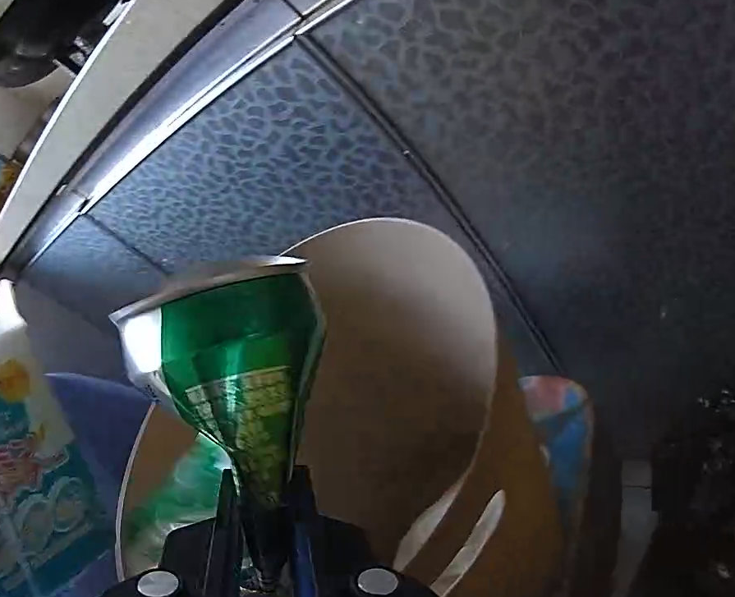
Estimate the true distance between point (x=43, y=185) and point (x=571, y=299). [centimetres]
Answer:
50.4 centimetres
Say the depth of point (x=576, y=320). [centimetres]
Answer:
37.9 centimetres
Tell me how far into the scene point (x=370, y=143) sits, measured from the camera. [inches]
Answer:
12.4 inches
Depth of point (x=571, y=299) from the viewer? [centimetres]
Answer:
36.2 centimetres
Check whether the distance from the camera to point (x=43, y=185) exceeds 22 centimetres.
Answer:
yes
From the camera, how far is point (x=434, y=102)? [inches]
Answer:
10.7 inches
